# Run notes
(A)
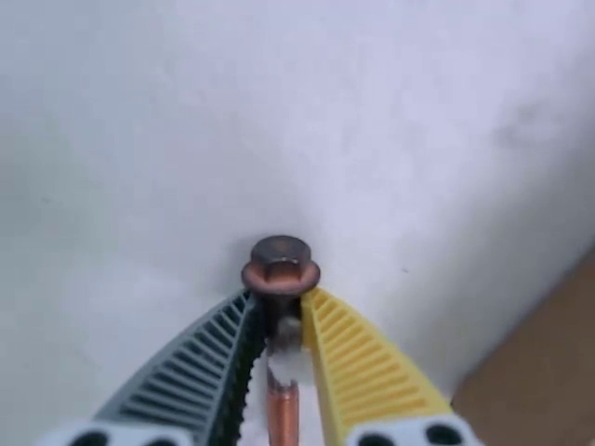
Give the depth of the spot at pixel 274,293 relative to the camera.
Maybe 11 cm.

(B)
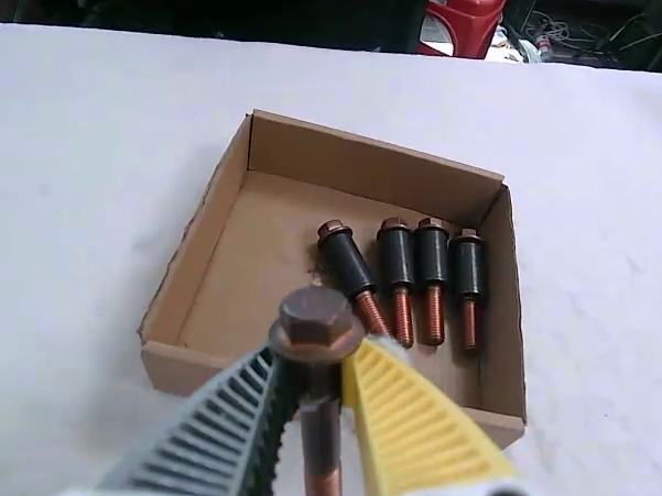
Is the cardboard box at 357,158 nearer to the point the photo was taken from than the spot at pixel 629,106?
Yes.

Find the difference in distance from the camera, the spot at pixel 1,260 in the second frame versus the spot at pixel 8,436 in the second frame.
4 cm more distance.

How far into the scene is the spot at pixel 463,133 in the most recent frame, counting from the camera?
I'd say 36 cm.

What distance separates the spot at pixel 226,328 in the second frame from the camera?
24 cm or so.

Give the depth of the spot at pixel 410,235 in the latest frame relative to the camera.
Around 27 cm.

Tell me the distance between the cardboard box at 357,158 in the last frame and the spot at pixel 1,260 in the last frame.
19 cm

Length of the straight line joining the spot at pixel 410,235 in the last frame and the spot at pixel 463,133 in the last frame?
Looks like 13 cm.

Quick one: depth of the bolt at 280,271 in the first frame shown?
It's 11 cm away.

